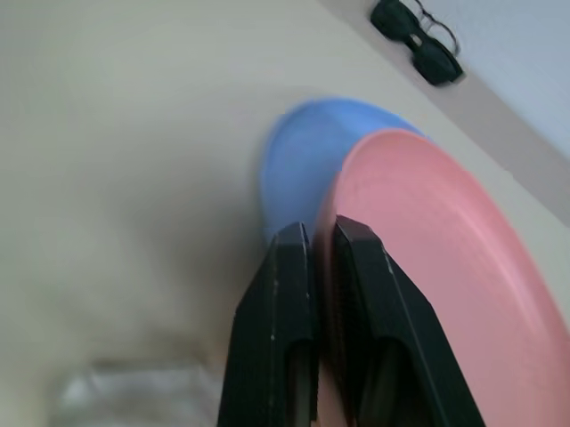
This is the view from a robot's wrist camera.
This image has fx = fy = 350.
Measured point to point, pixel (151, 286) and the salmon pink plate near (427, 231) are 0.141 metres apart.
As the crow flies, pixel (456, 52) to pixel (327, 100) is 0.376 metres.
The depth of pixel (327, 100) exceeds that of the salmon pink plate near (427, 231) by 0.067 metres.
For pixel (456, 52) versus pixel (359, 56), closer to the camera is pixel (359, 56).
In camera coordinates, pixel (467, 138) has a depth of 0.392 metres.
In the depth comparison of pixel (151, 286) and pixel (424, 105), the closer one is pixel (151, 286).
